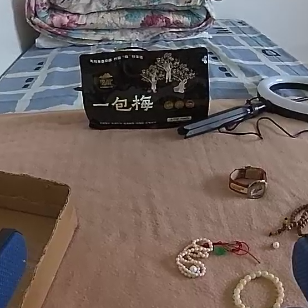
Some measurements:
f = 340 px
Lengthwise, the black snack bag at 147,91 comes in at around 23.9 centimetres.
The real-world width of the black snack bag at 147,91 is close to 15.0 centimetres.
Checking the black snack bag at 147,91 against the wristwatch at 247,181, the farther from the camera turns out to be the black snack bag.
